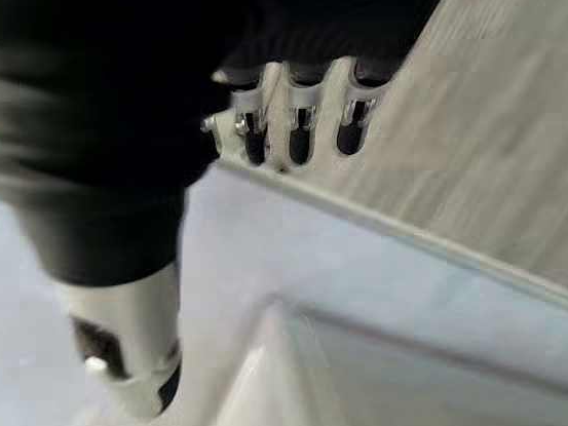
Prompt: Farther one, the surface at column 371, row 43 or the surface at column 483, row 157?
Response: surface at column 483, row 157

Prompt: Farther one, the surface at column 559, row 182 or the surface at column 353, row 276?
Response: surface at column 559, row 182

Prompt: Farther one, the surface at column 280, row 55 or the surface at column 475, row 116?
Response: surface at column 475, row 116

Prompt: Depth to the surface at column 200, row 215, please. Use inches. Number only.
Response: 14.2

